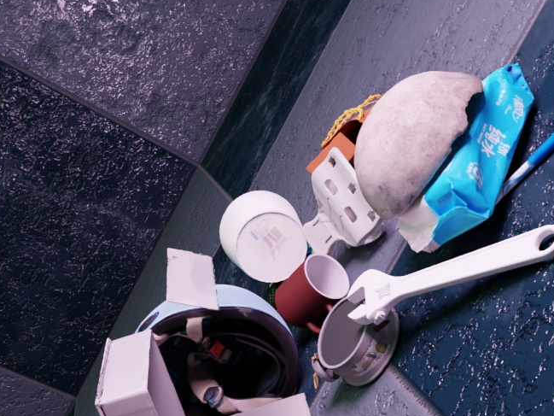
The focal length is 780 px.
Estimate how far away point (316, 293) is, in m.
1.044
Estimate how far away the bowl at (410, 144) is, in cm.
84.2
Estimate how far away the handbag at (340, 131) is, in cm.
116.0
